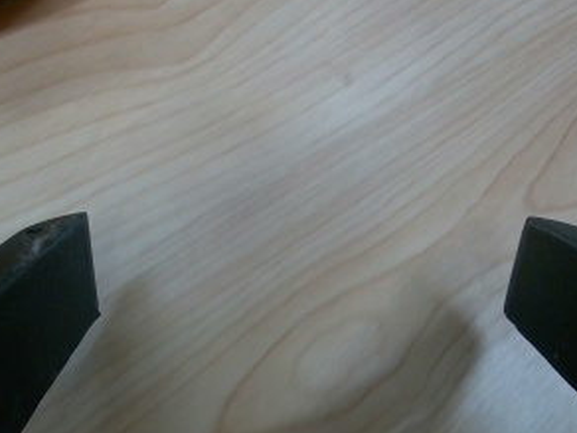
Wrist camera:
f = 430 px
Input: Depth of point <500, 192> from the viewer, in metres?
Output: 0.122 m
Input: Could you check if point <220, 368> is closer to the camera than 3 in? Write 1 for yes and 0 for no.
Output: 0
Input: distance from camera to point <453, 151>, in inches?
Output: 4.9 in
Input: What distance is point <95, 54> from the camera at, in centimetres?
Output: 12.9 cm
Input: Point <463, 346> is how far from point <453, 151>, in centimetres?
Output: 5.4 cm
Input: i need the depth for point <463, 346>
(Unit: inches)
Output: 4.1 in
